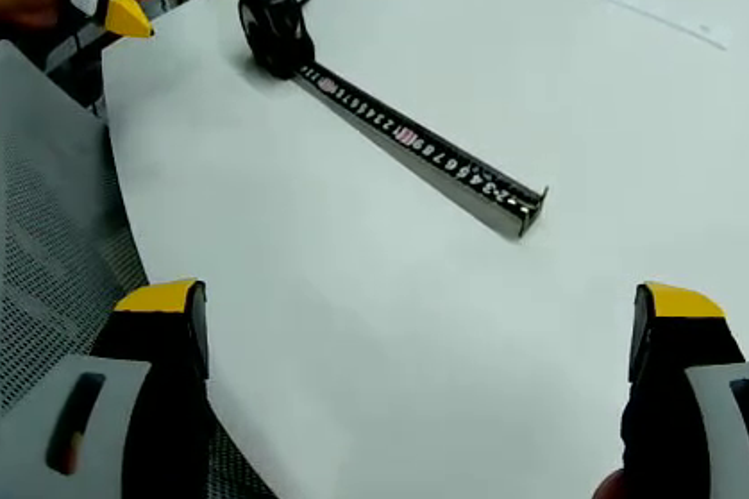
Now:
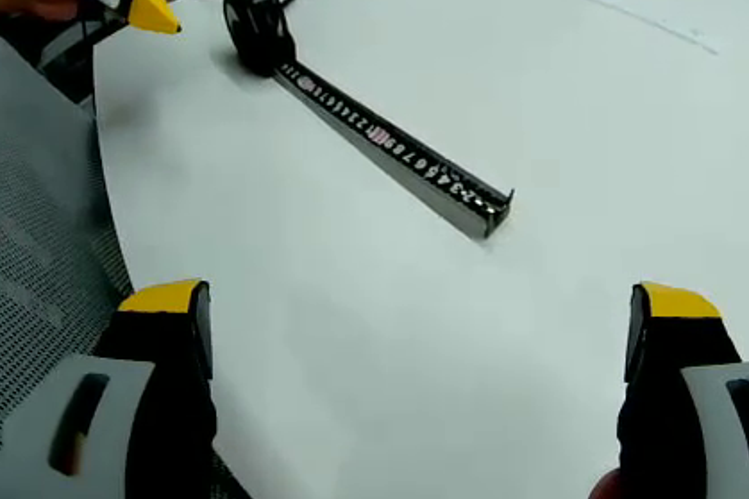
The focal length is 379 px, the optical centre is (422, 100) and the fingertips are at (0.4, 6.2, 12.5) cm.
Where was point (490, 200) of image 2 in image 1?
[523, 199]
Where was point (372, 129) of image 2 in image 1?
[399, 130]
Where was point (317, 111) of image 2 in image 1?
[340, 113]
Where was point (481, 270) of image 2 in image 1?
[508, 270]
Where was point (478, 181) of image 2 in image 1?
[510, 180]
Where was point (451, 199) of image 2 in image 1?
[484, 199]
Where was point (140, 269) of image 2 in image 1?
[158, 273]
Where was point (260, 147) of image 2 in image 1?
[282, 149]
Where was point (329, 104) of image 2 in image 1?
[353, 106]
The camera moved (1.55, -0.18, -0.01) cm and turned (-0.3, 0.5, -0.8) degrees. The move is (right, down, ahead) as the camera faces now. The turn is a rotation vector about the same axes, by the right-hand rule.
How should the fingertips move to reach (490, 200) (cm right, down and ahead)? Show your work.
In image 1: (523, 199)
Lens distortion: too large to triangulate
Estimated depth ≈ 20.7 cm
Right of the camera ≈ 3.9 cm
Down from the camera ≈ 5.7 cm
Offset = (right, down, depth) - fingertips = (3.9, 5.7, 20.7) - (0.4, 6.2, 12.5) = (3.5, -0.5, 8.2) cm
Between the fingers? no
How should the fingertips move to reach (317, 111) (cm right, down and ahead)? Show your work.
In image 1: (340, 113)
Lens distortion: too large to triangulate
Estimated depth ≈ 29.3 cm
Right of the camera ≈ -8.3 cm
Down from the camera ≈ 0.9 cm
Offset = (right, down, depth) - fingertips = (-8.3, 0.9, 29.3) - (0.4, 6.2, 12.5) = (-8.7, -5.3, 16.8) cm
Between the fingers? no
